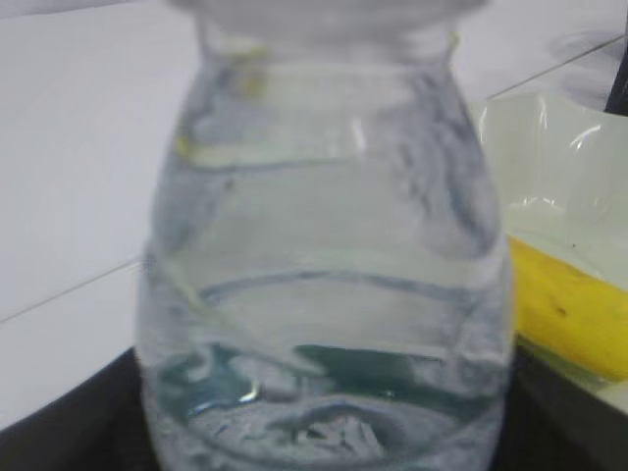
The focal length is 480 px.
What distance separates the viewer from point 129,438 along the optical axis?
3.21 inches

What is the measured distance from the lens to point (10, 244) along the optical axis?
285 mm

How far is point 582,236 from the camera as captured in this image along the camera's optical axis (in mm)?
280

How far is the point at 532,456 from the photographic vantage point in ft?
0.26

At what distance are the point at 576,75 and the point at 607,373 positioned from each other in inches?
17.02

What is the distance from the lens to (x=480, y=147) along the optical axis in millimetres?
323

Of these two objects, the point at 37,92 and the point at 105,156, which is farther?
the point at 37,92

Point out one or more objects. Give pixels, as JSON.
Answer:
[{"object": "water bottle", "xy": [323, 293]}]

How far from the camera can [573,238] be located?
11.03 inches

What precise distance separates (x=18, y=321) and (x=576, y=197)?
0.31 m

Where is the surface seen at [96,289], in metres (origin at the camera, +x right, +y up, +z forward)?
(-0.113, -0.037, 0.252)

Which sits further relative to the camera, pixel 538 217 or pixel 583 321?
pixel 538 217

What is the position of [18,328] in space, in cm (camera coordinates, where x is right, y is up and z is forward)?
(-14.2, -5.2, 23.3)

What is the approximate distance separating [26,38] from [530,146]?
60.7 centimetres

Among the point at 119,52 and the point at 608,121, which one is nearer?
the point at 608,121

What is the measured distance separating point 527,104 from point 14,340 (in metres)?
0.31

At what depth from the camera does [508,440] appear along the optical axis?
0.291 feet

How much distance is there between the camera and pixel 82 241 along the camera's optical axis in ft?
0.94
